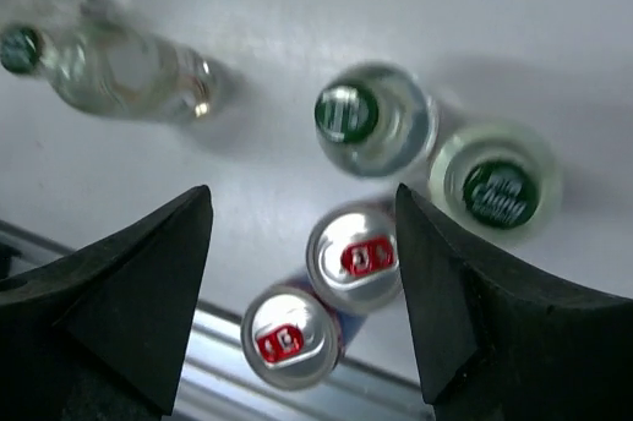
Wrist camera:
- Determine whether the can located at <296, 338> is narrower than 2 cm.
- nope
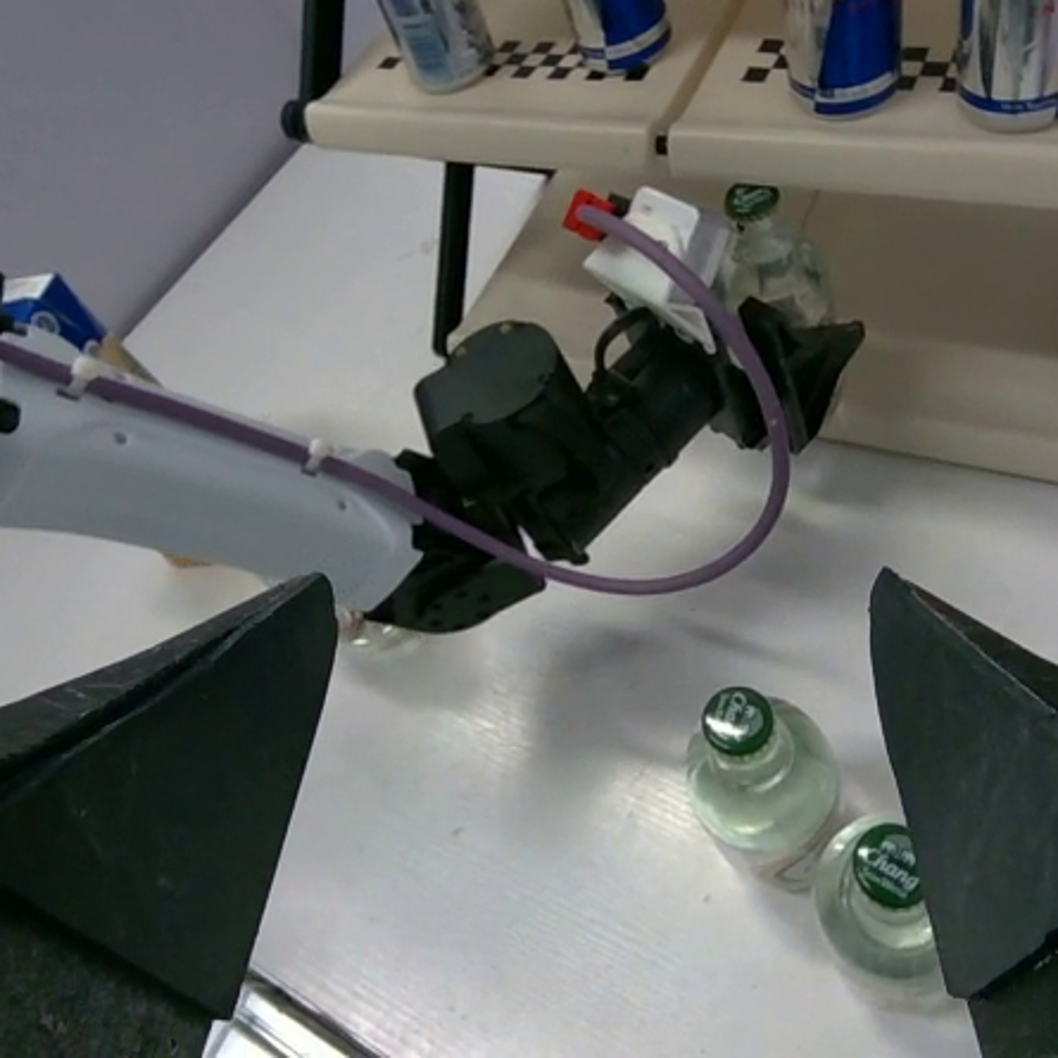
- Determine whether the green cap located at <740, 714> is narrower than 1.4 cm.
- nope
